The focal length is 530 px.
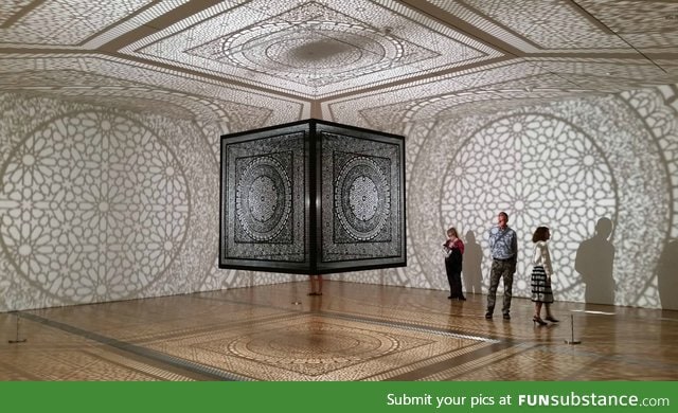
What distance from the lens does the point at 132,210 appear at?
24.9 feet

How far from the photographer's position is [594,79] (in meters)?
6.07

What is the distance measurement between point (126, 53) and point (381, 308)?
13.2 feet

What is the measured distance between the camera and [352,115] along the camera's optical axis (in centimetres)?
799

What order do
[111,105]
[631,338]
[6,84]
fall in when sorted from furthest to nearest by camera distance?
1. [111,105]
2. [6,84]
3. [631,338]

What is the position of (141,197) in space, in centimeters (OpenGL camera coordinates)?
(-285, 13, -769)

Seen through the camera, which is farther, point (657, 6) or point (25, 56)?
point (25, 56)

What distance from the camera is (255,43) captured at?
5.01 meters

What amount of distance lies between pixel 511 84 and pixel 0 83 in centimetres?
585

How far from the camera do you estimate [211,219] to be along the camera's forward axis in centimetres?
861

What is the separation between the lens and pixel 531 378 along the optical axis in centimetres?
349

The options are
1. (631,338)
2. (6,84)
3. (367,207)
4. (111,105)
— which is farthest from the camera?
(111,105)

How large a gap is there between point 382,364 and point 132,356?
6.38 ft

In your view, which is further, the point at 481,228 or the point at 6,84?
the point at 481,228

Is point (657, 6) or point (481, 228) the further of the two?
point (481, 228)

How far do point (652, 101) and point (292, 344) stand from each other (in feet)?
17.2

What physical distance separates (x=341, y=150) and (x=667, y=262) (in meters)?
4.98

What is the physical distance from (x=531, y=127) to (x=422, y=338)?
407cm

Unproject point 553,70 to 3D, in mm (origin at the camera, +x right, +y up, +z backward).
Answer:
(2300, 1460, -5715)

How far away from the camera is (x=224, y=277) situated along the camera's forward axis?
28.7 feet

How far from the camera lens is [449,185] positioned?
27.6 ft

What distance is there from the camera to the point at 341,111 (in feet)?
25.4

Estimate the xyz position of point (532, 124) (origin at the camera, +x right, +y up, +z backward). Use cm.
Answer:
(272, 116, -751)
